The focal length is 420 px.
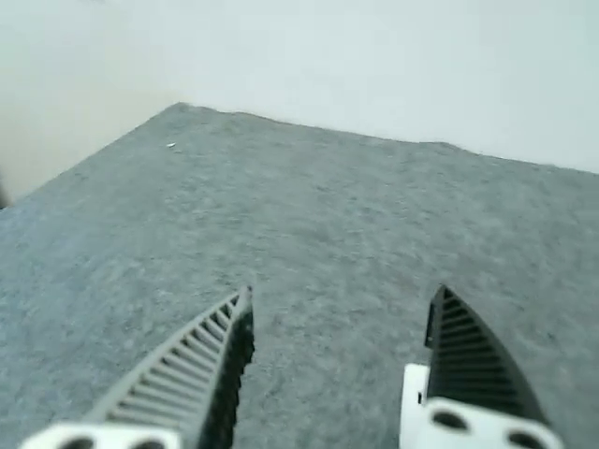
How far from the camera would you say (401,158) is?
42.6cm

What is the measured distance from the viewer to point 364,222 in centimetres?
35.6

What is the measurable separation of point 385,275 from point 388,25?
0.244 metres

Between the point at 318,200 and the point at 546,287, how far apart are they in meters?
0.189

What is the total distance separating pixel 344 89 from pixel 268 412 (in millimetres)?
342

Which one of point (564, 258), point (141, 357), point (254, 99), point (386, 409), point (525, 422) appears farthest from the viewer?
point (254, 99)

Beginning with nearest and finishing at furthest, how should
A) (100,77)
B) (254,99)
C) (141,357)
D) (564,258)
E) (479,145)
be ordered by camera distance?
(141,357)
(564,258)
(479,145)
(254,99)
(100,77)

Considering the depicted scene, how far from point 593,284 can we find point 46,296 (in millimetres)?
396

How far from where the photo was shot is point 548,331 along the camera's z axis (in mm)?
269

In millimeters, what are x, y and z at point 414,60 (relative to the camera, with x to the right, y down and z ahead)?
(114, -162, 413)

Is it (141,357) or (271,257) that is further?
(271,257)

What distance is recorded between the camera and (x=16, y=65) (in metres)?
0.643

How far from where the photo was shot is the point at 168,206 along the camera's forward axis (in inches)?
15.41

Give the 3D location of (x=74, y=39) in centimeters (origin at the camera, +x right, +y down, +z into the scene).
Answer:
(-29.8, -24.9, 56.5)

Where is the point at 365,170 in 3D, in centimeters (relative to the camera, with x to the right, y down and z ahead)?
(6.6, -5.4, 41.3)

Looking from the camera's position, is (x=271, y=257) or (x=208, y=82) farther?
(x=208, y=82)

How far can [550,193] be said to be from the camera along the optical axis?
37.4 centimetres

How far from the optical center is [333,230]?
350mm

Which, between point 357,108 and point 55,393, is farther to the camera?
point 357,108

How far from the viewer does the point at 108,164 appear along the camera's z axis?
0.457 metres

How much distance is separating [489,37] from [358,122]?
0.489 feet

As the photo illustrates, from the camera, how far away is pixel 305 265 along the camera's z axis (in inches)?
12.70

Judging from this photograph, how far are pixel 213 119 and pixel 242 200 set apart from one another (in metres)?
0.179
